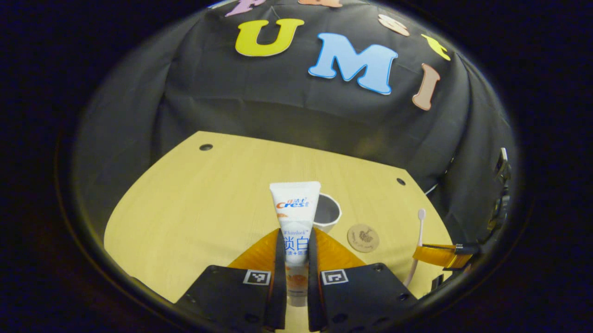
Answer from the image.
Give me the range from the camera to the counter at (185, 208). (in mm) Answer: Roughly 290 millimetres from the viewpoint.
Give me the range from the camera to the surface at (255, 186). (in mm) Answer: Roughly 413 millimetres from the viewpoint.
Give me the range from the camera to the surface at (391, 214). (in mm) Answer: Roughly 405 millimetres from the viewpoint.
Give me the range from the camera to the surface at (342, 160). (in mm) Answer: Roughly 652 millimetres from the viewpoint.
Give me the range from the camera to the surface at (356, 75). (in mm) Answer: Roughly 482 millimetres from the viewpoint.
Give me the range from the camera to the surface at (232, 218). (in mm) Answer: Roughly 308 millimetres from the viewpoint.
